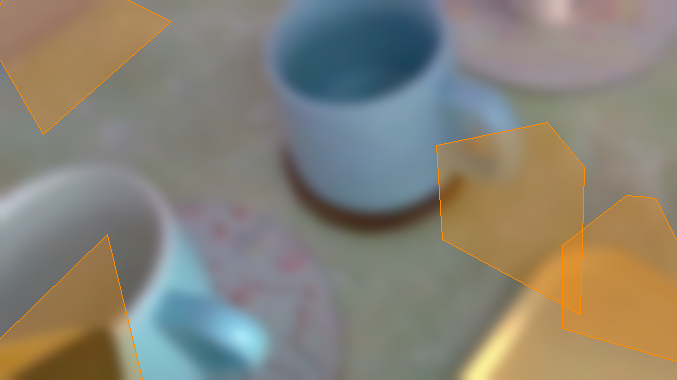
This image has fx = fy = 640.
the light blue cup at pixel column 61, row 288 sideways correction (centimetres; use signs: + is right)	-15.8
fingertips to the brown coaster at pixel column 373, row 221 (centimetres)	25.6
